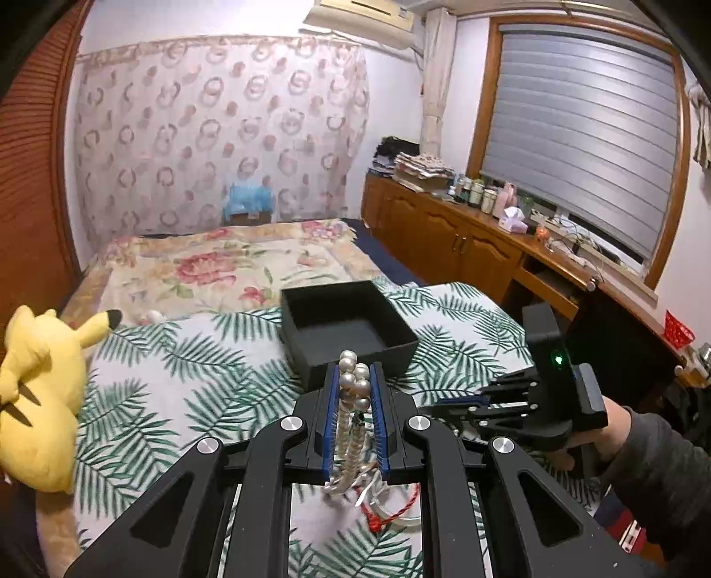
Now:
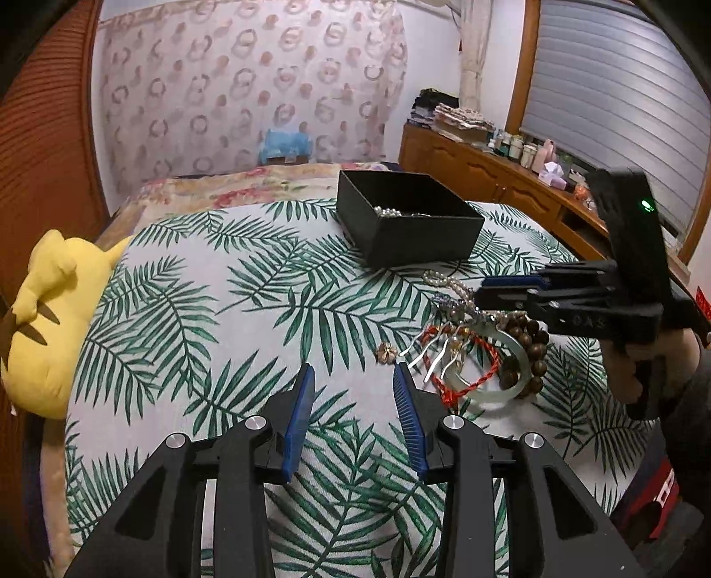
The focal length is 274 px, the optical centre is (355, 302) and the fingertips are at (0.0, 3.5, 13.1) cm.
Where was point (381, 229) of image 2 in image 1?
[313, 369]
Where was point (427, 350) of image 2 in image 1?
[357, 480]
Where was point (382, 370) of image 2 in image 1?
[317, 500]
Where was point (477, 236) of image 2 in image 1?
[416, 346]
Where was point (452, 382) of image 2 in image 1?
[377, 512]
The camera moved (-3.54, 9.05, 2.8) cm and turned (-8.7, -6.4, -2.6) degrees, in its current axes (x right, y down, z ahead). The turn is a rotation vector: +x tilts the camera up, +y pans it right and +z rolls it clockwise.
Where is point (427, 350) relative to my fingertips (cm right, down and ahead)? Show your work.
Same point in image 1: (357, 480)
Lens distortion: too large to triangulate
Estimated depth ≈ 20.2 cm
Right of the camera ≈ 5.5 cm
Down from the camera ≈ 3.6 cm
From the fingertips = (right, down, depth) − fingertips = (5.5, 3.6, 20.2) − (0.0, 3.5, 13.1) = (5.5, 0.1, 7.1) cm
Between the fingers? no
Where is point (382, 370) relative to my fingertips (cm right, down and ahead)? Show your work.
Same point in image 1: (317, 500)
Lens distortion: too large to triangulate
Estimated depth ≈ 18.5 cm
Right of the camera = (x − centre x) × depth / focal length = (382 − 355) × 18.5 / 274 = 1.8 cm
Down from the camera = (y − centre y) × depth / focal length = (370 − 302) × 18.5 / 274 = 4.6 cm
From the fingertips = (right, down, depth) − fingertips = (1.8, 4.6, 18.5) − (0.0, 3.5, 13.1) = (1.8, 1.1, 5.4) cm
Between the fingers? no
